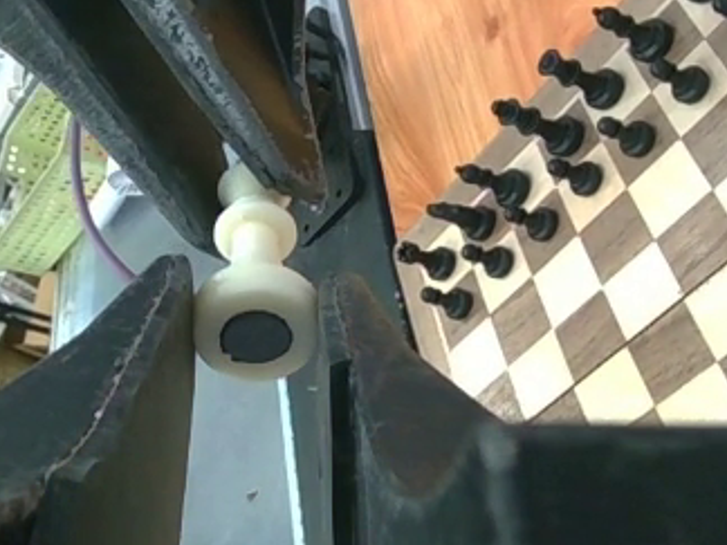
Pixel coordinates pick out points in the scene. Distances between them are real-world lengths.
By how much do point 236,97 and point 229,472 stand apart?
0.553m

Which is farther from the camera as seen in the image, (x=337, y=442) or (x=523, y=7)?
(x=523, y=7)

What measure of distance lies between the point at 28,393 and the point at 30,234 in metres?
1.085

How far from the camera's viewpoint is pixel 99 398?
0.091 metres

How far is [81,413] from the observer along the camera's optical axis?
0.286 feet

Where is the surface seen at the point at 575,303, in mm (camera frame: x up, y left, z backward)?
(-12, -89, -420)

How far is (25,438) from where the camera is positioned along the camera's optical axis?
0.080m

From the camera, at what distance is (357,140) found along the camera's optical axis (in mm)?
647

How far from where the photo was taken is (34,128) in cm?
114.6

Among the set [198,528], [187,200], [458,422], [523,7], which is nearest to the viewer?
[458,422]

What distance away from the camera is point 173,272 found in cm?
13.6

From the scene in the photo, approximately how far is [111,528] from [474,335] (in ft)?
1.277

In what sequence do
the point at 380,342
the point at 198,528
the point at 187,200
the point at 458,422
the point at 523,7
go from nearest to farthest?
the point at 458,422, the point at 380,342, the point at 187,200, the point at 523,7, the point at 198,528

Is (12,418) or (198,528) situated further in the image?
(198,528)

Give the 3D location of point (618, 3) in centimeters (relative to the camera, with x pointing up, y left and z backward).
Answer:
(12.5, -11.7, -44.3)

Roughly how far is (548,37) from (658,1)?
9.9cm

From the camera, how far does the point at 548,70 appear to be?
412 mm

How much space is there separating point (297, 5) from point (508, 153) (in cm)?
30.9

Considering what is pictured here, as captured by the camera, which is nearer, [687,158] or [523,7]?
[687,158]

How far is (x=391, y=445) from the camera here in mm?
80

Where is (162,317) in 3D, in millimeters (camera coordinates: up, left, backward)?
(-5, 25, -117)

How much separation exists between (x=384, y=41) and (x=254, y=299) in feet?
1.799

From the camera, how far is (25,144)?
1156mm
